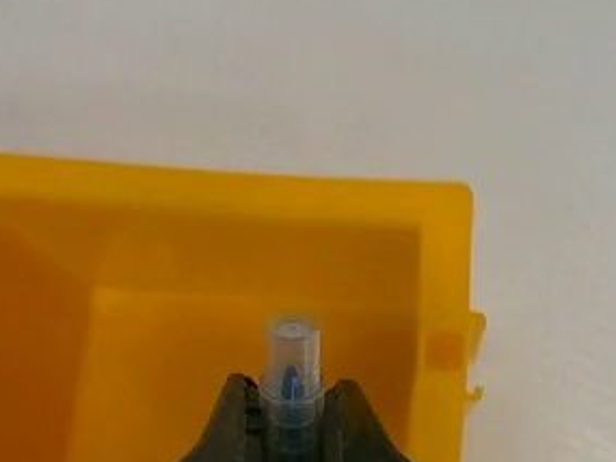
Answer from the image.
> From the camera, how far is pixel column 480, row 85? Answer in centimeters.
about 25.5 cm
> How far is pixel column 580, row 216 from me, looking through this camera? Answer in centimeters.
about 23.9 cm
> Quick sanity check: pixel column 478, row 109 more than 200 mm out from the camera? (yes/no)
yes
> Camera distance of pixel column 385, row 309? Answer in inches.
about 8.8 in
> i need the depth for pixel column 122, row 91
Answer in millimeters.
about 273 mm
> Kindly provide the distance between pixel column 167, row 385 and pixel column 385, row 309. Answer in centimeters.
about 6.6 cm
